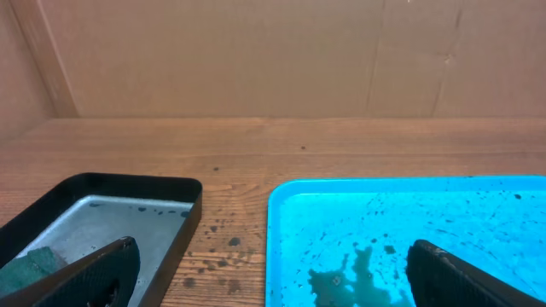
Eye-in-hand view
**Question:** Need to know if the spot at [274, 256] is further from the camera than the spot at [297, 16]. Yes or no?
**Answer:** No.

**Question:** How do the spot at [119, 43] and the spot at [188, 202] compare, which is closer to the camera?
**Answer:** The spot at [188, 202].

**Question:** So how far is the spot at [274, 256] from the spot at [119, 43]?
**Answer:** 519 millimeters.

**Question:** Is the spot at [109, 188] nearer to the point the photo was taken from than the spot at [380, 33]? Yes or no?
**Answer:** Yes.

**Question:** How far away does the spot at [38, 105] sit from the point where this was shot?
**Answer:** 594 millimeters.

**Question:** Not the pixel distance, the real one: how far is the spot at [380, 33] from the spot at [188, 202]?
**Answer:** 457 millimeters.

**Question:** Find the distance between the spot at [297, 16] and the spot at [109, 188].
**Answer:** 425 millimeters.

